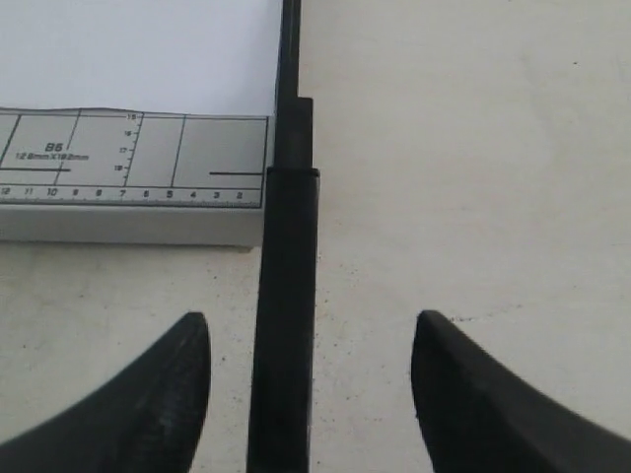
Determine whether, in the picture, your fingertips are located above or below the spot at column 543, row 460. above
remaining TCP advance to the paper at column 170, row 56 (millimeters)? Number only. 167
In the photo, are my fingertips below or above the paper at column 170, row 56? below
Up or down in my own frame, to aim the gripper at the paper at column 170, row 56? up
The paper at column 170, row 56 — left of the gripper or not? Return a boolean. true
